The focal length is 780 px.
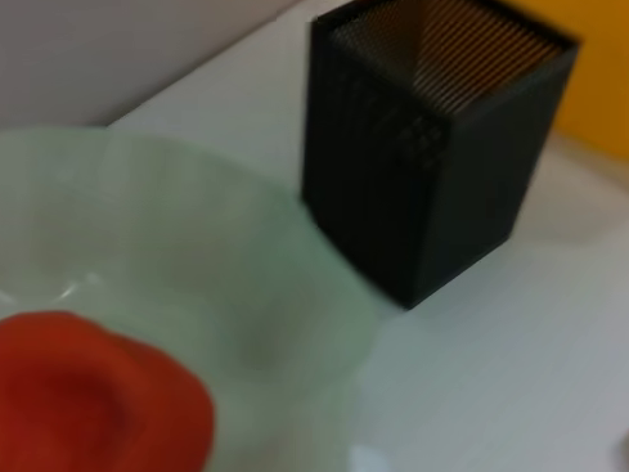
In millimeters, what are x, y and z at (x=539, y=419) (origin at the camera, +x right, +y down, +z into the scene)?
(88, 72, 313)

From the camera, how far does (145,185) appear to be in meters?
0.329

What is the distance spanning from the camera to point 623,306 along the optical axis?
355 millimetres

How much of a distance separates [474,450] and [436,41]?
0.172m

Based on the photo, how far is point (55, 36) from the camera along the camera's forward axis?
1.200 ft

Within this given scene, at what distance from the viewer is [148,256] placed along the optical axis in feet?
1.099

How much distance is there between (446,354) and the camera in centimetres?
33.1

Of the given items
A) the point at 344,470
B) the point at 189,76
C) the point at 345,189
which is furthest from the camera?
the point at 189,76

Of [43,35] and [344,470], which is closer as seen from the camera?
[344,470]

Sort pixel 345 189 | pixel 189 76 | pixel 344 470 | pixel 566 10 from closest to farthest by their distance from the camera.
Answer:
pixel 344 470
pixel 345 189
pixel 566 10
pixel 189 76

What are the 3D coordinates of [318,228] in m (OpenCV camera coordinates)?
(0.002, -0.004, 0.363)

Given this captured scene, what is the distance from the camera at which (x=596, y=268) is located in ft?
1.212

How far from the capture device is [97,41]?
0.387 m

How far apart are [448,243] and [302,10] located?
240mm

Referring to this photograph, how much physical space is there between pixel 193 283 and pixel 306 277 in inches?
2.34

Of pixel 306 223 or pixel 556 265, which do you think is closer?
pixel 306 223

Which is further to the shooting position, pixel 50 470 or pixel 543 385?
pixel 543 385

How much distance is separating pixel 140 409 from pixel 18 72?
19.7 cm

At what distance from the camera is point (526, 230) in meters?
0.383

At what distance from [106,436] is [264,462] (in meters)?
0.061

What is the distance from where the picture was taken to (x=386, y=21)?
0.326 m

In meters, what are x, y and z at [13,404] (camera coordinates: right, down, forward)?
(-0.097, 0.054, 0.248)

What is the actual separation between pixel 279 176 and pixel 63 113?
0.374ft
